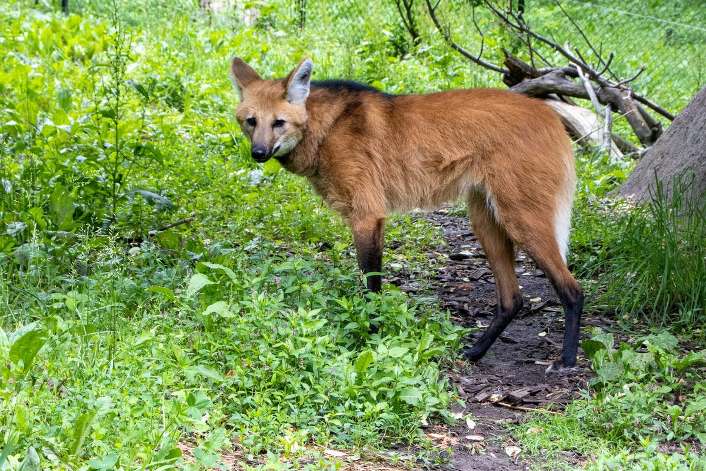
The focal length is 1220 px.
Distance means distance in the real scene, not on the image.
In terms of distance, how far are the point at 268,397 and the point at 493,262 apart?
2.61m

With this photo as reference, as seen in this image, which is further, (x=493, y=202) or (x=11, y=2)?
(x=11, y=2)

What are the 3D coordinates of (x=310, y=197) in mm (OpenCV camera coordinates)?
(-354, -315, 10156)

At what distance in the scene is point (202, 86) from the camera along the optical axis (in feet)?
44.4

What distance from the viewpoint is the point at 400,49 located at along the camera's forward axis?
17.4 meters

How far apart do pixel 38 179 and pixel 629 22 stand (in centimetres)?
1264

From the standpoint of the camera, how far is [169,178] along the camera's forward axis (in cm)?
973

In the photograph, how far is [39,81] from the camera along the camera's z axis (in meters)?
11.7

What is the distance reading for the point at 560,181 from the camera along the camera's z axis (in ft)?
21.3

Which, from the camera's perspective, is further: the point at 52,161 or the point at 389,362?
the point at 52,161

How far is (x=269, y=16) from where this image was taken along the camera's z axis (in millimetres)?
18875

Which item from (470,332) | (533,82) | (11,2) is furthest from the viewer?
(11,2)

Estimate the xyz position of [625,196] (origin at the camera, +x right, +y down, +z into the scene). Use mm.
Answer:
(2006, -284, 9000)

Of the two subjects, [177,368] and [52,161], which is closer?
[177,368]

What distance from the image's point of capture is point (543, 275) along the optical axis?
838cm

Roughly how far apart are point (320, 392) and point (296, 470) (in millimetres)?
839

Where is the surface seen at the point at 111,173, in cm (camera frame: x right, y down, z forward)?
(-152, -39, 769)

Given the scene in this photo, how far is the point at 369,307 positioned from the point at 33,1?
1417cm

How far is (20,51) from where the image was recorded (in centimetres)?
1406

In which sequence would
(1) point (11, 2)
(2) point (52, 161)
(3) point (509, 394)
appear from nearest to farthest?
1. (3) point (509, 394)
2. (2) point (52, 161)
3. (1) point (11, 2)

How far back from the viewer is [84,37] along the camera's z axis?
586 inches

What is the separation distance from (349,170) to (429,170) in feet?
1.47

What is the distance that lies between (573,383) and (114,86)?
11.1ft
